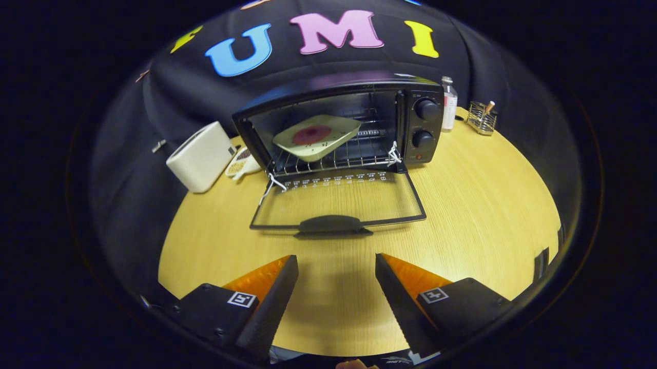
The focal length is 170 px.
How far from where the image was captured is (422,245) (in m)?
0.206

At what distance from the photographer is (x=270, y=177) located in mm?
285

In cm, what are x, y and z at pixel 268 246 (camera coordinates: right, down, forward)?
(-10.9, 10.7, 25.7)

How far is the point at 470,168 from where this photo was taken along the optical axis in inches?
10.69

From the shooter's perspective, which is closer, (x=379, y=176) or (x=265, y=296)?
(x=265, y=296)

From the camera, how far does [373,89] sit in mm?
175

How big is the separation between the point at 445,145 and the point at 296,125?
0.368m

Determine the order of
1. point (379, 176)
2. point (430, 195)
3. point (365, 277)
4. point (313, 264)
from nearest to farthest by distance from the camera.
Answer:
point (365, 277)
point (313, 264)
point (430, 195)
point (379, 176)

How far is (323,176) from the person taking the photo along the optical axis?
1.072ft

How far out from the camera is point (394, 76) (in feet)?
0.660

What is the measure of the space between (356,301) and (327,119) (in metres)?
0.383

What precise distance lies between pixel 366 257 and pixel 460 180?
242 millimetres

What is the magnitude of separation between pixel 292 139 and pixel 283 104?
0.110 meters

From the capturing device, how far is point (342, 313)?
0.540ft

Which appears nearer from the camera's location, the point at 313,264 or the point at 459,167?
the point at 313,264

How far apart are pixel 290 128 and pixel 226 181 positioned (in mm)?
252

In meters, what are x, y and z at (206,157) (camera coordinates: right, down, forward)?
(-0.362, -0.110, 0.371)

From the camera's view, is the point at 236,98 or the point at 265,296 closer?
the point at 265,296

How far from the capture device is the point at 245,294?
6.7 centimetres

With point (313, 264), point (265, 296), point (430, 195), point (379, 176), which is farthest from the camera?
point (379, 176)

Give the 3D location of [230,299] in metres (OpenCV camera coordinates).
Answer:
(-0.056, 0.067, 0.059)

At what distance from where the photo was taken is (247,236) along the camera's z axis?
0.915 feet

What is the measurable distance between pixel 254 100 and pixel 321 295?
0.376 meters
